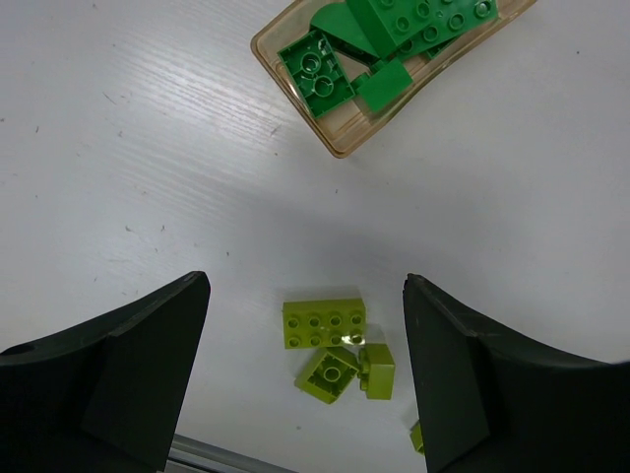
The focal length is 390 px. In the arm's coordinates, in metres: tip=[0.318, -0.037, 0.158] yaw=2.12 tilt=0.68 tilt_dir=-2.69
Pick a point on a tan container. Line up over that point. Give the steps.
Tan container: pixel (337, 150)
Where the gripper would land: (293, 221)
Error right in the image ≈ 0.025 m
Error up in the image ≈ 0.052 m
Image right, in the arm's axes = (cos(yaw), sin(yaw)) = (cos(2.12), sin(2.12)) = (-0.522, 0.853)
Image up, in the arm's axes = (-sin(yaw), cos(yaw)) = (-0.853, -0.522)
Move = error right · image right + error up · image up = 0.025 · (-0.522, 0.853) + 0.052 · (-0.853, -0.522) = (-0.057, -0.006) m
Target = tip + move = (0.318, -0.037) + (-0.057, -0.006) = (0.261, -0.043) m
Length of the move = √((-0.057)² + (-0.006)²) = 0.057 m
Lined up already (within 0.02 m)? 0.057 ≥ 0.02, so no
